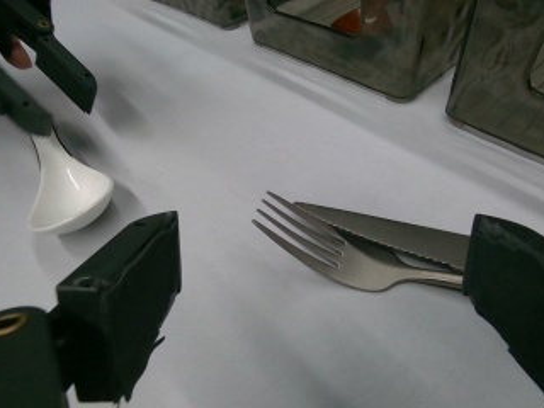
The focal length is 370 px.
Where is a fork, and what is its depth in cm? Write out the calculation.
Position in the image: (352, 260)
Endpoints: (343, 283), (362, 241)
Apparent span = sqrt((362 - 343)^2 + (283 - 241)^2) = 46 px
Real span ≈ 2.0 cm
Depth = focal length * real span / apparent span = 370 * 2.0 / 46 = 16.1 cm
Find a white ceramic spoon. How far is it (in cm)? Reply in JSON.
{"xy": [77, 187], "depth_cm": 19.5}
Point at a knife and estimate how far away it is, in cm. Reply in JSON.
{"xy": [434, 245], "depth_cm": 14.8}
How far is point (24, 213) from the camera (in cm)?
20.4
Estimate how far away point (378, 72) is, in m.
0.219
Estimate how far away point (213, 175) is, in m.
0.203
